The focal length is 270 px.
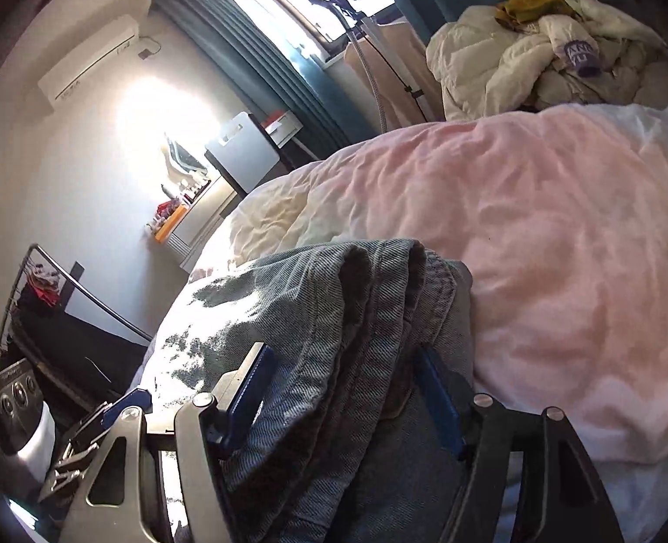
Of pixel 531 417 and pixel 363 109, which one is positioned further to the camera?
pixel 363 109

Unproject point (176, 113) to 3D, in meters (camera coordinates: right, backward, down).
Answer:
(-1.068, -1.333, -1.067)

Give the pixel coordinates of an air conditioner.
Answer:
(89, 57)

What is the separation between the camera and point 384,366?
104mm

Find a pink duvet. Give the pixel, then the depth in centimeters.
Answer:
(552, 227), 13.6 centimeters

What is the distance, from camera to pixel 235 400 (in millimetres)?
79

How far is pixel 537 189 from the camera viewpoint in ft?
0.511

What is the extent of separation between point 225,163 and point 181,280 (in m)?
0.825

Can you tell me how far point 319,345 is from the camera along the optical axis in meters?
0.107

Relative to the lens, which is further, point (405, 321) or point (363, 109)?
point (363, 109)

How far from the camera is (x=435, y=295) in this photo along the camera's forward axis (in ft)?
0.424

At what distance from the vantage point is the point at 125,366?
1087 millimetres

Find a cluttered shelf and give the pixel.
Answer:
[176, 211]

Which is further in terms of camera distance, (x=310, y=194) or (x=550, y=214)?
(x=310, y=194)

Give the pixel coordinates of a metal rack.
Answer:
(83, 286)

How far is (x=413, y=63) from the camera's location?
0.833 m

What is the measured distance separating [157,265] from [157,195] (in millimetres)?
434

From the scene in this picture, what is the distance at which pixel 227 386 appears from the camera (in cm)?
8.7

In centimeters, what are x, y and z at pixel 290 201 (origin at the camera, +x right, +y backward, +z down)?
(-7.6, -44.8, -12.1)

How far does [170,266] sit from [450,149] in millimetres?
1656

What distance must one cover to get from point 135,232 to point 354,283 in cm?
169.3
